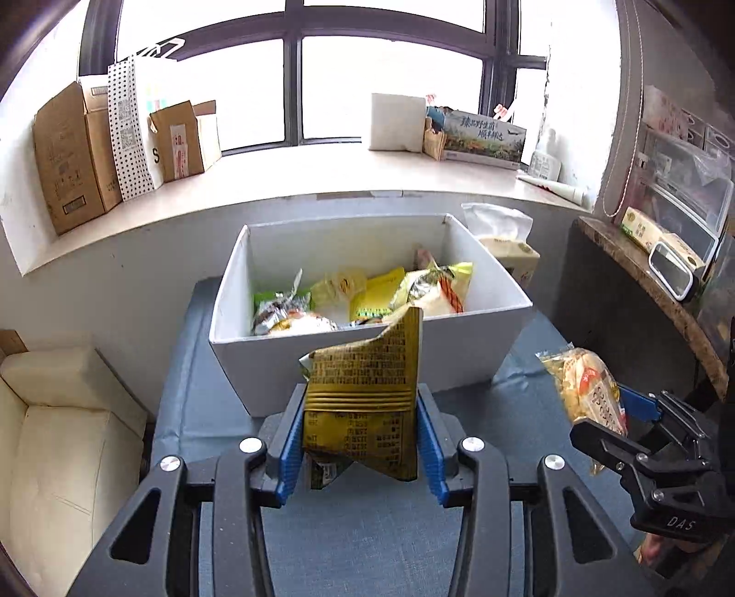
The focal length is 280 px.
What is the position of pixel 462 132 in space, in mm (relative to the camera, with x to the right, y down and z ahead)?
(277, -519, 625)

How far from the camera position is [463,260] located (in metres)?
0.359

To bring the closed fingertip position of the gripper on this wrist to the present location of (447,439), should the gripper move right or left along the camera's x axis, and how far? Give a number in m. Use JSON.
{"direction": "right", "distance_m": 0.027}

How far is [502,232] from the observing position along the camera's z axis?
406 mm

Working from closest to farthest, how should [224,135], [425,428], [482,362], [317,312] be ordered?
[425,428], [482,362], [317,312], [224,135]

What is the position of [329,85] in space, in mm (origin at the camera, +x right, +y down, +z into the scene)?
(-110, -765, 689)

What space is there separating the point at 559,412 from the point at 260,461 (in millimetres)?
351

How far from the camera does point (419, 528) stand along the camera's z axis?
196mm

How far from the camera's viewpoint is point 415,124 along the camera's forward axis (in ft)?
2.143

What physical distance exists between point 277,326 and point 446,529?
268 mm

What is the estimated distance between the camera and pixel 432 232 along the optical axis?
0.391 meters

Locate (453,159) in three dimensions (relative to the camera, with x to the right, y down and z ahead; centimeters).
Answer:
(25.7, -45.1, 68.2)

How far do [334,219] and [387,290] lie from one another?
123 mm

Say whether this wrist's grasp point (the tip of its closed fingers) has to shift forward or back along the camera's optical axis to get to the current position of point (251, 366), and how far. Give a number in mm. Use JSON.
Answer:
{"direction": "forward", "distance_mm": 83}

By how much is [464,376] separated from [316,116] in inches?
36.01

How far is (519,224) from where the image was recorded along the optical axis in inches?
15.46

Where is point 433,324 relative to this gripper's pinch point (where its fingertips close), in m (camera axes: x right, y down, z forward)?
(0.056, -0.030, 0.090)

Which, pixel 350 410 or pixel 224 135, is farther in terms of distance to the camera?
pixel 224 135

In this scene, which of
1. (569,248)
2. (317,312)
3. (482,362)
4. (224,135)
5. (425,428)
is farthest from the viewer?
(224,135)

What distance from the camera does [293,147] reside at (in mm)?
755

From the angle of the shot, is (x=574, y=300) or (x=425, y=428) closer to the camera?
(x=425, y=428)

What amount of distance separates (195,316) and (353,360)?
38.0 cm

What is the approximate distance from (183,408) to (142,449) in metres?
0.651

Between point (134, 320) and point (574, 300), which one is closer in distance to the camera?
point (134, 320)

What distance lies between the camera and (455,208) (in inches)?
18.38

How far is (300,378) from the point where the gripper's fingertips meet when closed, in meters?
0.117

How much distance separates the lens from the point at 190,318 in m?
0.379
